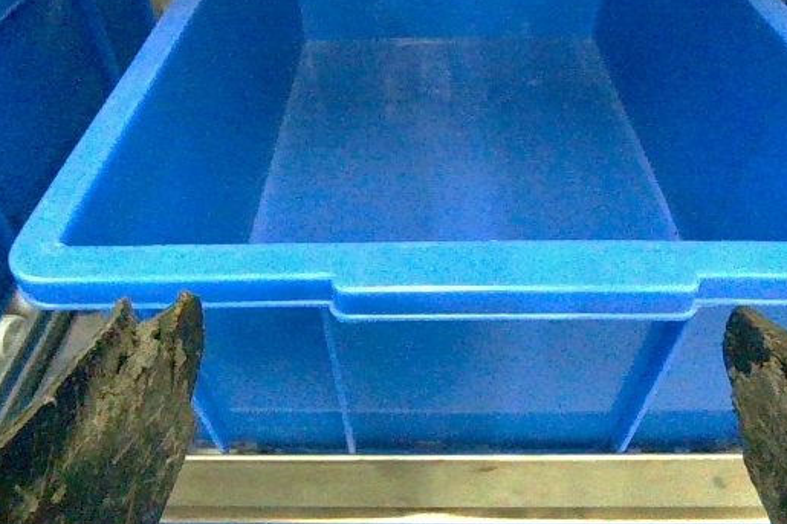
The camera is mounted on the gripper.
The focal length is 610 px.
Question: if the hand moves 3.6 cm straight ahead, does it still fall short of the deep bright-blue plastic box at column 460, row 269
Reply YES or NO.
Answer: YES

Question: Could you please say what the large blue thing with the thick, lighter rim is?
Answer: It is an open storage bin.

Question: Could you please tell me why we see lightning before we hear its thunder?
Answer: Light travels much faster through air than sound does.

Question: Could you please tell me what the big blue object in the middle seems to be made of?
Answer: Plastic

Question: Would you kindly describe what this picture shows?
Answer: An empty blue plastic bin sits in the middle of the view, with a pale horizontal bar below it and worn, dark gripper fingers at the lower left and right edges.

